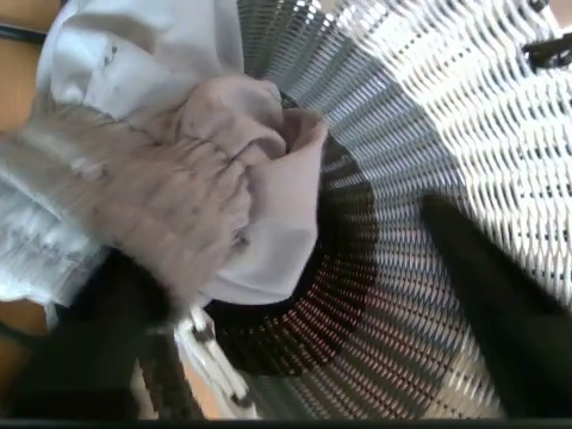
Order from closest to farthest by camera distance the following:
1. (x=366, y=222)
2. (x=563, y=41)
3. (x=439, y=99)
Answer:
(x=563, y=41) → (x=439, y=99) → (x=366, y=222)

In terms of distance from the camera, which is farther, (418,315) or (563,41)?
(418,315)

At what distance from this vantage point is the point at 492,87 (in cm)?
31.9

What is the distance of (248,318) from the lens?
2.005 ft

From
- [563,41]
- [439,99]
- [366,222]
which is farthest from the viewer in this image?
[366,222]

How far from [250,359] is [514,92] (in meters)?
0.492

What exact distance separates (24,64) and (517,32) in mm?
529

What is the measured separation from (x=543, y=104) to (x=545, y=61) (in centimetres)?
3.2

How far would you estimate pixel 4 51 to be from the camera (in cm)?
45.7

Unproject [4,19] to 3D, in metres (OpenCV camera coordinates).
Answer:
(-0.346, -0.239, 0.456)

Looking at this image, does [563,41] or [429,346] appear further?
[429,346]

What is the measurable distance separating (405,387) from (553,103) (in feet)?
1.122

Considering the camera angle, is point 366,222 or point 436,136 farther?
point 366,222

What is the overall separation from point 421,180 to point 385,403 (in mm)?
271

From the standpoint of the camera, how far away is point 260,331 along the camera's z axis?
61.2 centimetres

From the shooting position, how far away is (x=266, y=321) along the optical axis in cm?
61.8

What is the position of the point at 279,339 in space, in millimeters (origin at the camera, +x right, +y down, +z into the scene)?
(-11, 198, 614)

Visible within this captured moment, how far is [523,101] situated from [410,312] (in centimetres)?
29.6

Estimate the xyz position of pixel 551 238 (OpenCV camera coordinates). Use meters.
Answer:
(0.231, 0.021, 0.343)

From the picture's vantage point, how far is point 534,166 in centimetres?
32.3

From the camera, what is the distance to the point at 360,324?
0.572 m

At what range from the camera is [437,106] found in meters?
0.373

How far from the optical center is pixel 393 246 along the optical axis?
54.6 cm
